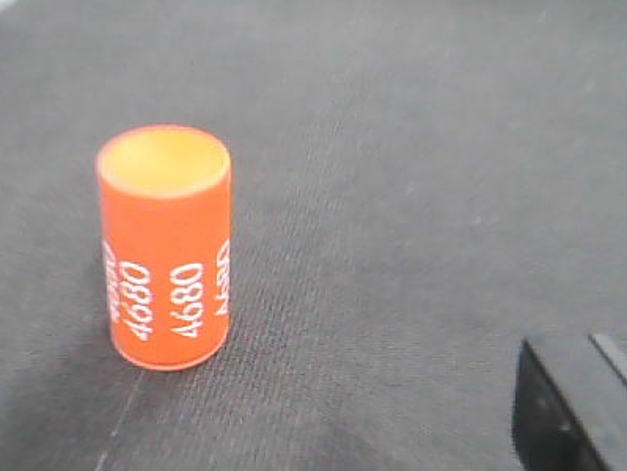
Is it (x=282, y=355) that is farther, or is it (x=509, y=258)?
(x=509, y=258)

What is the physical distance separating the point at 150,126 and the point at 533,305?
0.208 m

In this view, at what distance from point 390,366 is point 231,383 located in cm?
5.9

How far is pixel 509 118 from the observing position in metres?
0.452

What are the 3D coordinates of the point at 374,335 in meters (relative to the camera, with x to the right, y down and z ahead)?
(0.023, 0.038, 0.304)

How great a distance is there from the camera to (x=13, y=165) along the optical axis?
1.193ft

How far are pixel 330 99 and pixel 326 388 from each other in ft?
0.702

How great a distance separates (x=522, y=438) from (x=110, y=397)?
18.1 centimetres

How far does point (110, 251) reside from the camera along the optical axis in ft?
0.825

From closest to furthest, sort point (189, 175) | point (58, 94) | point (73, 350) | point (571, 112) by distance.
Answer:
point (189, 175) < point (73, 350) < point (58, 94) < point (571, 112)

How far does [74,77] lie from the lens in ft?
1.441

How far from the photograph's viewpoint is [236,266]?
32.3 centimetres

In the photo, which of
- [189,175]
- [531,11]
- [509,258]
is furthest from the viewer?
[531,11]

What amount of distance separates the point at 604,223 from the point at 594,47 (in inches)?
8.27

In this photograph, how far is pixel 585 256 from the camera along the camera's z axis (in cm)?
36.0

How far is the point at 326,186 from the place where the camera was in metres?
0.380

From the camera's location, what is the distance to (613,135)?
450 millimetres

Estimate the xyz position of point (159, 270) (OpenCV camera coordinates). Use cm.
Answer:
(-4.8, 1.1, 24.5)

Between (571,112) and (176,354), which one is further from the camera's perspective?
(571,112)

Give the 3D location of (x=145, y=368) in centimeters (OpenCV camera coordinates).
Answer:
(-5.9, 4.7, 27.4)

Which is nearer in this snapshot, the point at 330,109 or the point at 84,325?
the point at 84,325

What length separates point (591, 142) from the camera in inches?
17.33

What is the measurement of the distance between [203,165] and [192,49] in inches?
10.50
